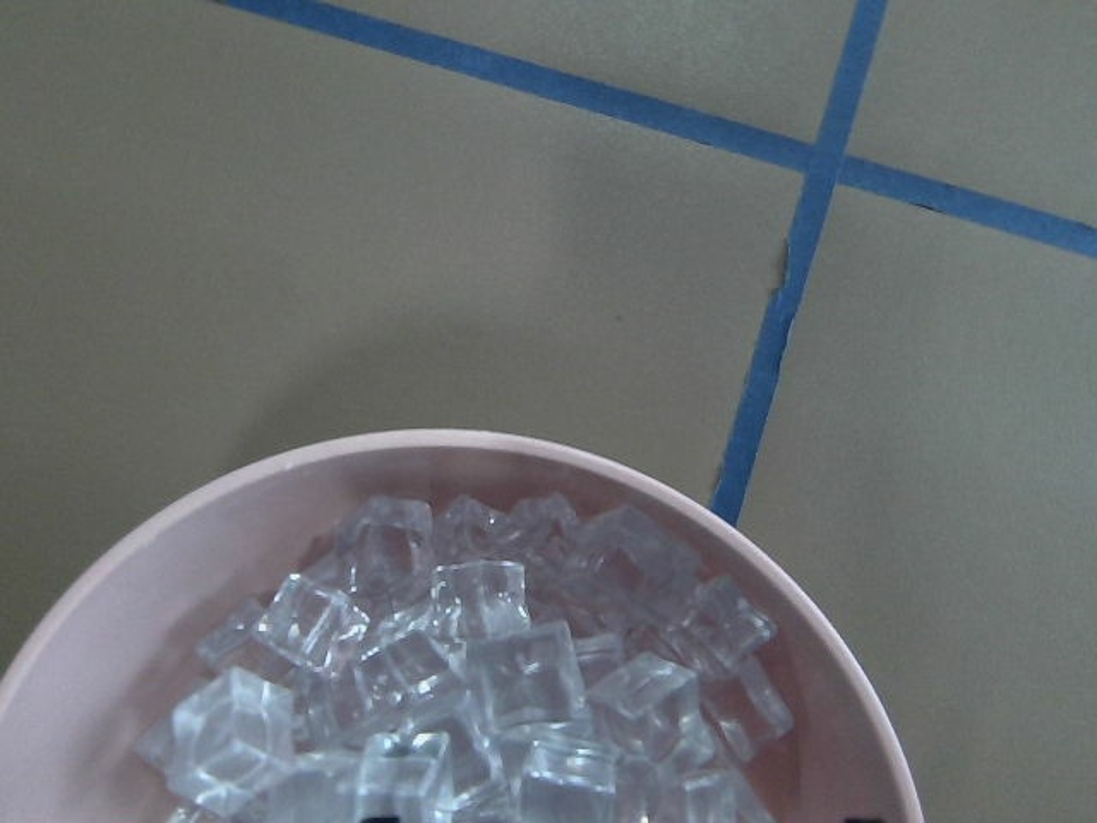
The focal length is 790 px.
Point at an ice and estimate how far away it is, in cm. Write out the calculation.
Pixel: (233, 727)
Edge pixels: (175, 742), (292, 742)
Span in pixels = 292 − 175 = 117 px
True span ≈ 2.7 cm
Distance from the camera = focal length × true span ÷ span in pixels = 790 × 2.7 ÷ 117 = 18.2 cm
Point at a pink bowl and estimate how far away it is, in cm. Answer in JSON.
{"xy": [108, 660], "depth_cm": 18.8}
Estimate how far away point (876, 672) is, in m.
0.257
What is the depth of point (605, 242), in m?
0.263
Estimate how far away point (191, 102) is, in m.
0.265
